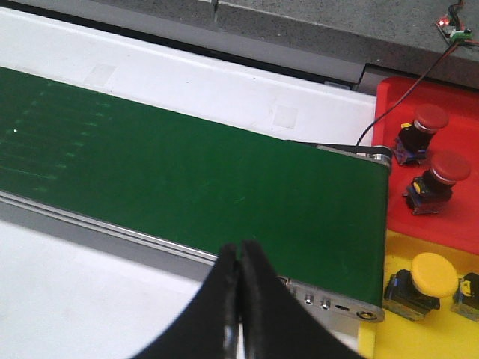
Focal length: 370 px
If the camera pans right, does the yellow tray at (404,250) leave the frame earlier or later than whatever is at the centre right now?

Later.

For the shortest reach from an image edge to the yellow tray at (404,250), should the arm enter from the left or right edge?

Right.

